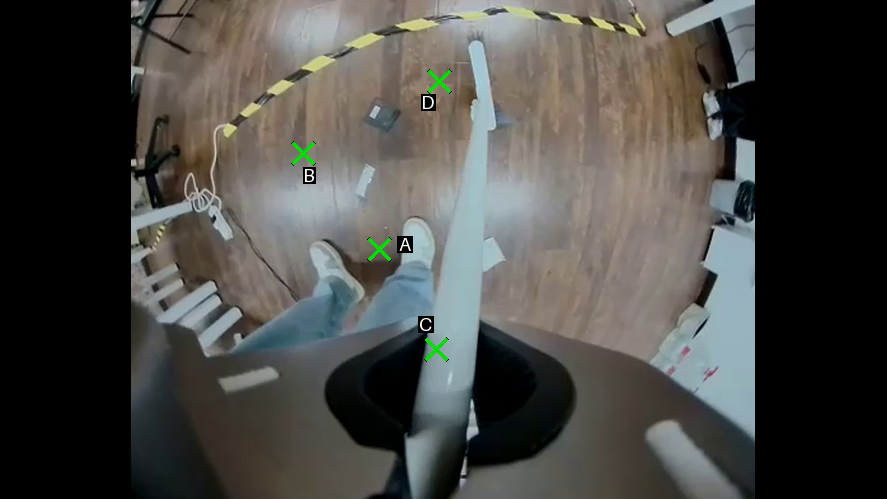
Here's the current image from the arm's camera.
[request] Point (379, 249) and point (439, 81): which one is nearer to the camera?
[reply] point (439, 81)
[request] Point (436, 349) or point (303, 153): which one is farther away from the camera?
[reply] point (303, 153)
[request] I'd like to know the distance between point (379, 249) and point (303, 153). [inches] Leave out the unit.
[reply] 16.9
